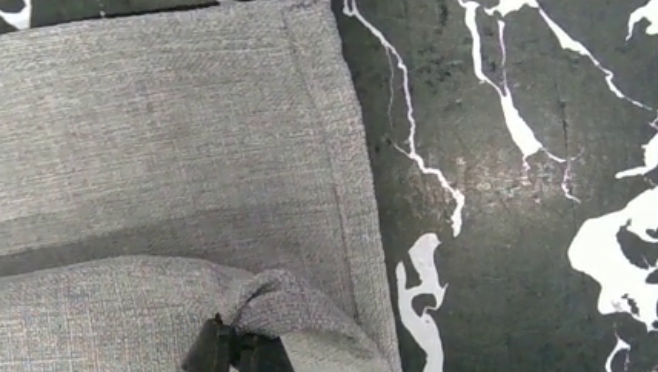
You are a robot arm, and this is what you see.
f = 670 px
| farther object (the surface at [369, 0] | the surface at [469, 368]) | the surface at [469, 368] |
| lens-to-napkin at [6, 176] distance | 17.3 centimetres |
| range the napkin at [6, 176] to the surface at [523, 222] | 13.6 centimetres |
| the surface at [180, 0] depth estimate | 15.7 centimetres |
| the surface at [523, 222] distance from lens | 17.5 centimetres |
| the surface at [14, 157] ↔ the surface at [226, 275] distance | 6.4 centimetres |
